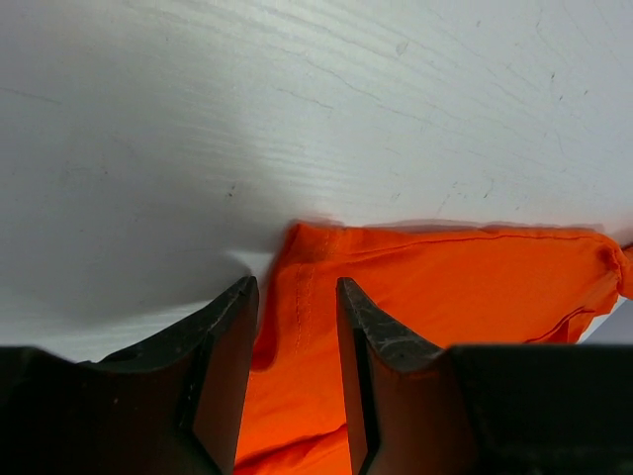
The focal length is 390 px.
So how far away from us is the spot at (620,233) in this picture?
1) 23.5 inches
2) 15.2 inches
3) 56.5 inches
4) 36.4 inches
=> 2)
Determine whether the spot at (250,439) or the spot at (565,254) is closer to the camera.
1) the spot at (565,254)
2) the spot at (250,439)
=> 2)
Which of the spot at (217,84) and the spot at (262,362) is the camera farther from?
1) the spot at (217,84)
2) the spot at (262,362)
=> 2)
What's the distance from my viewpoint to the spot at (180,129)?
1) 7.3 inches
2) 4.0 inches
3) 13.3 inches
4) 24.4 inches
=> 2)
